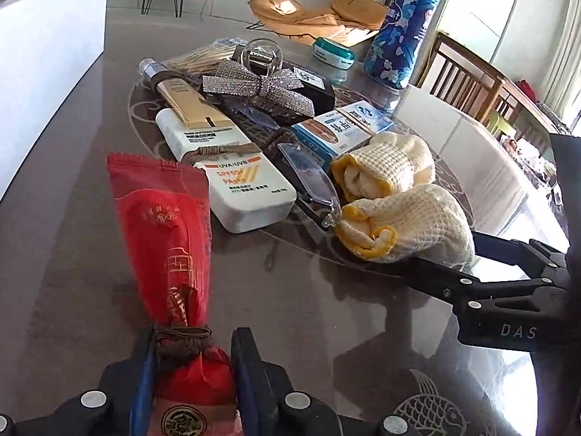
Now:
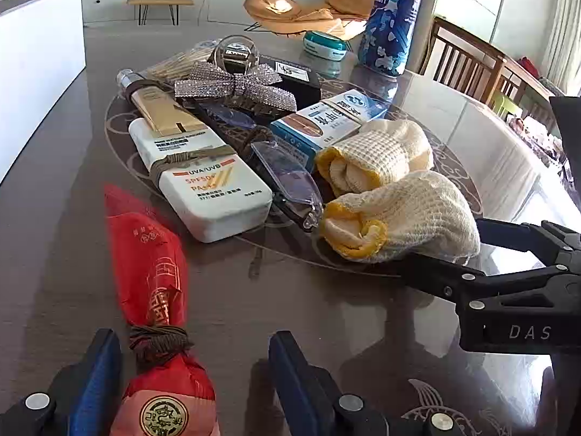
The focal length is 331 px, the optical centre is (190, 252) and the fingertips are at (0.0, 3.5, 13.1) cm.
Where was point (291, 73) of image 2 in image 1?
[308, 79]
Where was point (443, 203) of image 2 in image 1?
[445, 215]
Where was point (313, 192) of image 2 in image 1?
[332, 194]
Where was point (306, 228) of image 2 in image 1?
[324, 227]
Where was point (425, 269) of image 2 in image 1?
[426, 272]
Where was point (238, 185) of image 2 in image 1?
[265, 182]
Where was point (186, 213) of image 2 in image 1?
[220, 204]
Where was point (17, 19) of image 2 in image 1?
out of view
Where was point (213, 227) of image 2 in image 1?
[243, 219]
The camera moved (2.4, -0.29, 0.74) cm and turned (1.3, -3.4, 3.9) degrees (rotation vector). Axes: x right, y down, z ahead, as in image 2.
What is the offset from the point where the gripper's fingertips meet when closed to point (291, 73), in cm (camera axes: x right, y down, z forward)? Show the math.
Same point in image 1: (308, 79)
Lens distortion: too large to triangulate
Depth: about 25.1 cm
Right of the camera: about 8.9 cm
Down from the camera: about -15.8 cm
From the fingertips = (right, down, depth) - fingertips = (8.9, -15.8, 25.1) - (0.0, 3.5, 13.1) = (8.9, -19.3, 12.0) cm
Between the fingers? no
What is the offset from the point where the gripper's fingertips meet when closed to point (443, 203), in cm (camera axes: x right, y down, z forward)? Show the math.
Same point in image 1: (445, 215)
Lens distortion: too large to triangulate
Depth: about 13.5 cm
Right of the camera: about 13.3 cm
Down from the camera: about -2.6 cm
From the fingertips = (right, down, depth) - fingertips = (13.3, -2.6, 13.5) - (0.0, 3.5, 13.1) = (13.3, -6.1, 0.4) cm
Between the fingers? no
